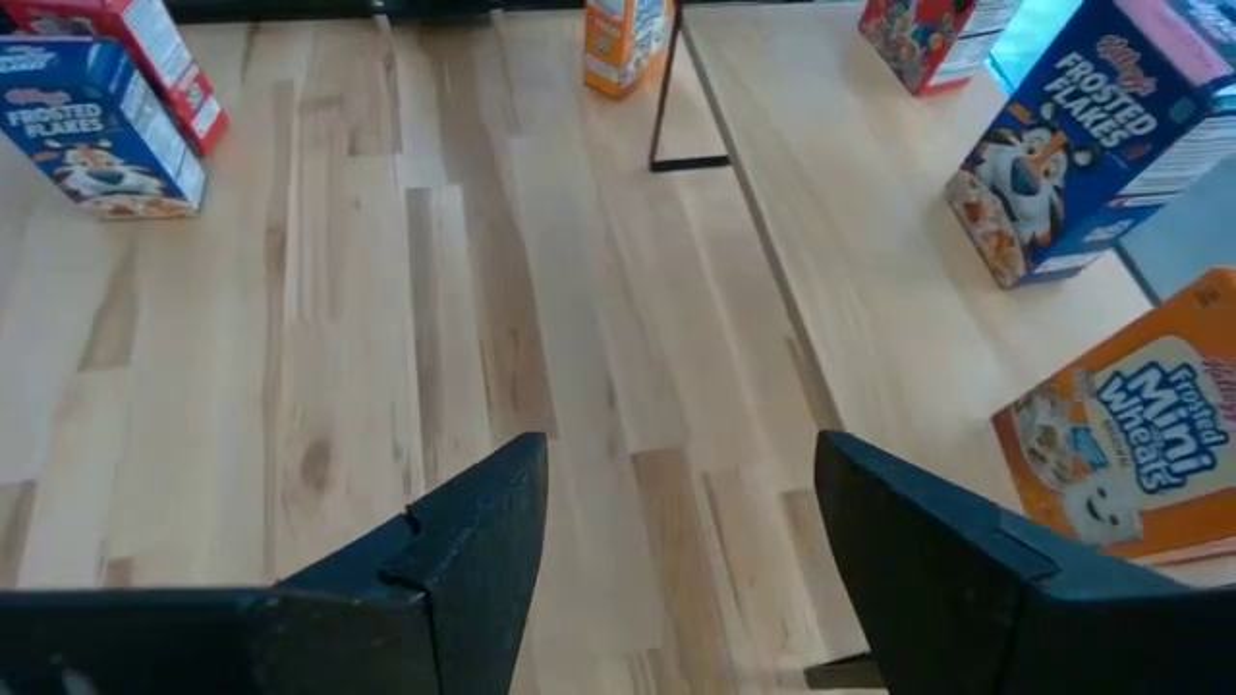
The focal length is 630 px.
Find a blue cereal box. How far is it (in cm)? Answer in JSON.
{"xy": [84, 116], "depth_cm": 38.5}
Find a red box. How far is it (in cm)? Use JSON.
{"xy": [165, 68], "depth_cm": 43.8}
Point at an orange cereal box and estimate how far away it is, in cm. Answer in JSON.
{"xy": [1117, 446], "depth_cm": 22.2}
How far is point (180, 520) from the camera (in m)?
0.370
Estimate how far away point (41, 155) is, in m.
0.404
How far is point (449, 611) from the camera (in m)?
0.065
